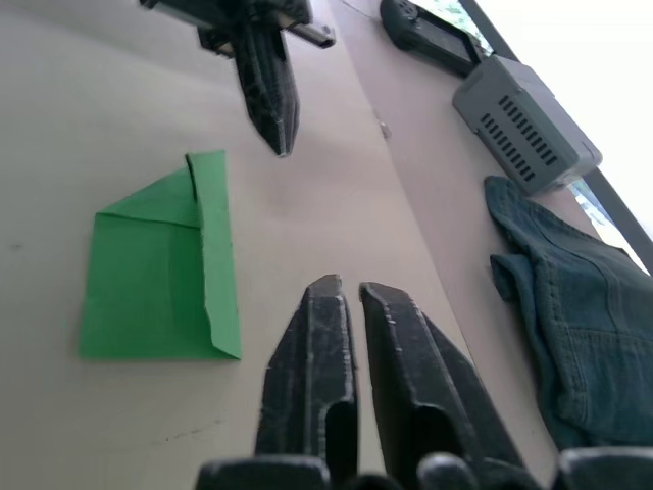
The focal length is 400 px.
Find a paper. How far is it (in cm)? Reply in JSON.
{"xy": [153, 276], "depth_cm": 19.5}
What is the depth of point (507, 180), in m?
0.477
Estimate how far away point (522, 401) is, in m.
0.298
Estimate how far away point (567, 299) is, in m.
0.343
